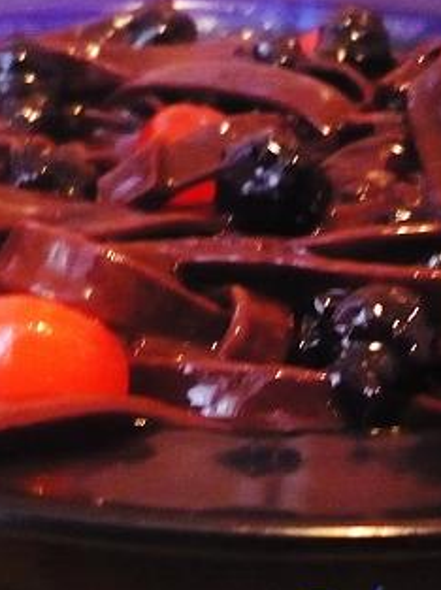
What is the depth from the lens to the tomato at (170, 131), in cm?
21.7
